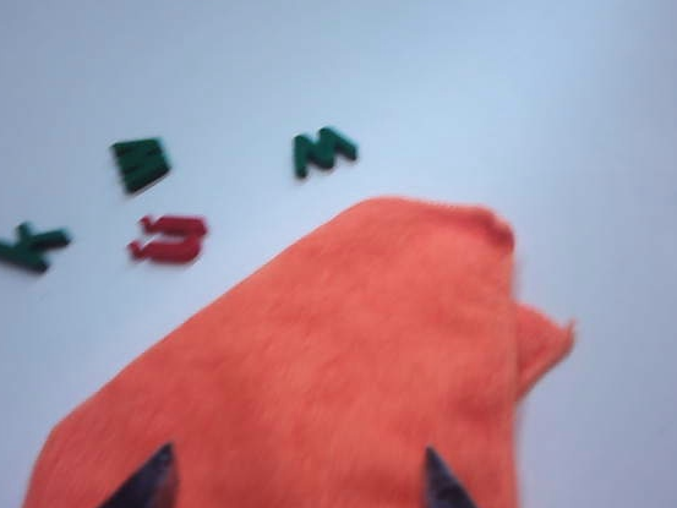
Query: In this image, which is closer: the point at (255, 174) or the point at (288, 497)?
Result: the point at (288, 497)
Query: Checking: how far is the point at (17, 327) from my camera right now?
Result: 8.7 inches
Query: Tell me if the point at (471, 137) is beyond 20 inches from the camera. Reply YES or NO.
Result: NO
Query: What's the spatial distance between the point at (255, 174) and the point at (17, 327)?
Result: 4.6 inches
Query: Tell me how far into the scene the point at (112, 179) sits, measured from the camera.
Result: 10.6 inches
Query: how far away is the point at (458, 219) from the point at (471, 137)
Result: 2.7 inches
Query: The point at (635, 376) — depth?
Result: 7.6 inches
Query: What is the depth value of the point at (458, 219)?
Result: 8.7 inches
